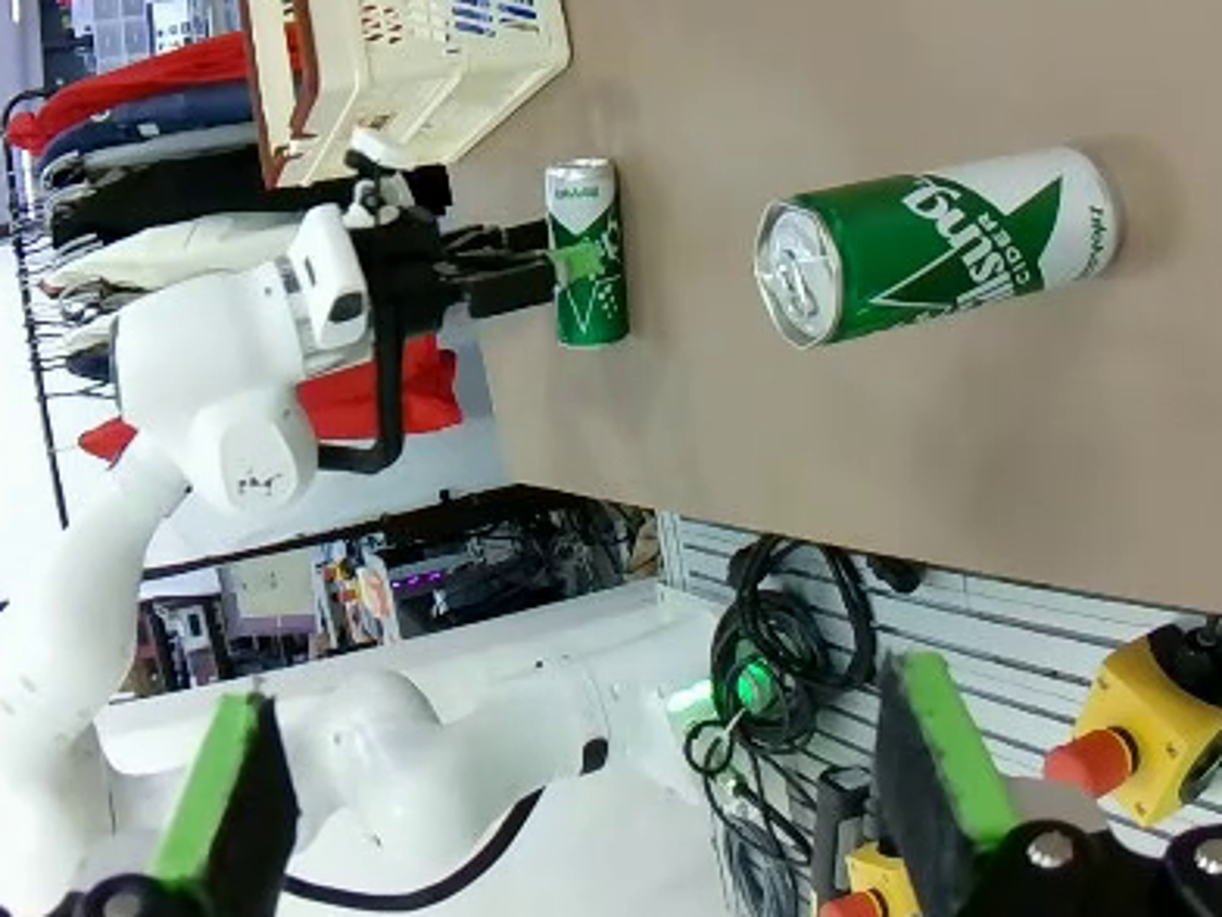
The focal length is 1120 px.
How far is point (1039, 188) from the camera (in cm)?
37.7
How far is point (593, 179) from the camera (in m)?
0.791
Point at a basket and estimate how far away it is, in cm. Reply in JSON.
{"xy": [403, 17], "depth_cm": 80.0}
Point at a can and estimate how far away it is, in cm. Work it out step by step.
Position in the image: (902, 251)
Edges: (920, 175), (954, 314)
Span in pixels = √((954 − 920)² + (314 − 175)²) = 143 px
Actual span ≈ 4.9 cm
Distance = focal length × actual span ÷ span in pixels = 1120 × 4.9 ÷ 143 = 38.4 cm
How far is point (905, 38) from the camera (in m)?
0.489
